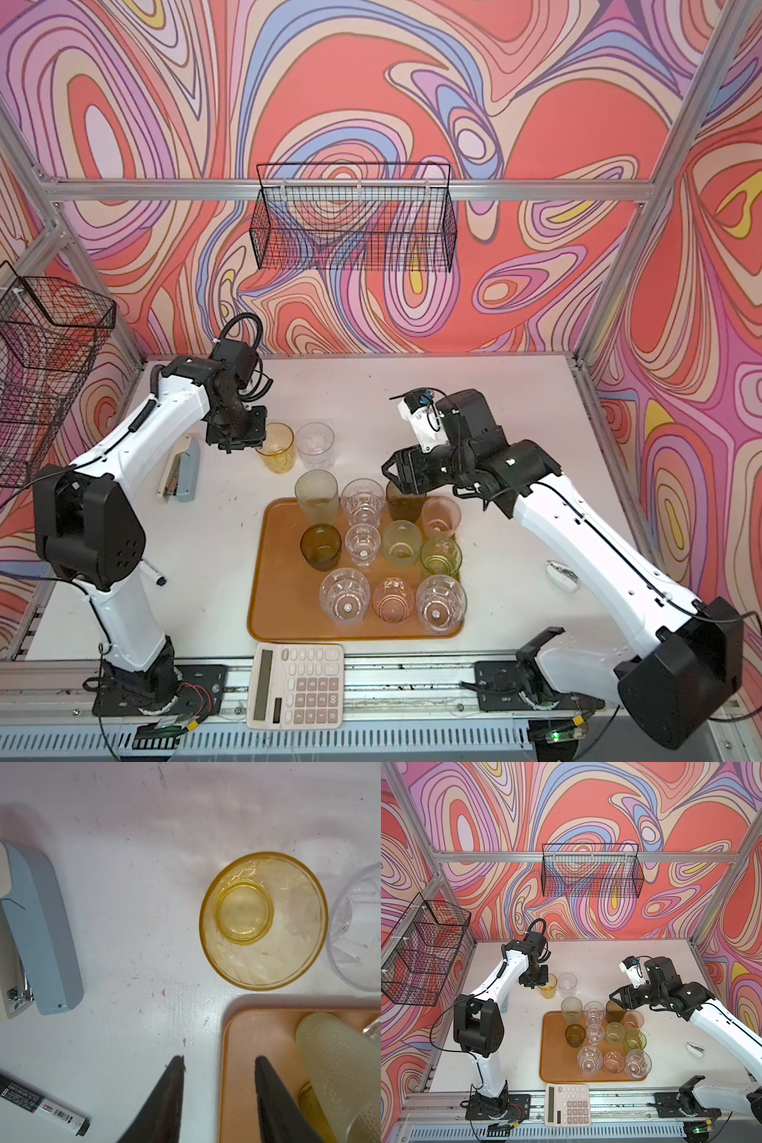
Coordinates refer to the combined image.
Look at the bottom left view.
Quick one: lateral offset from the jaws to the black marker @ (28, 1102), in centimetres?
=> 22.2 cm to the left.
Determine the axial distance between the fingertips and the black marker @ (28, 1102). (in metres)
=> Approximately 0.089 m.
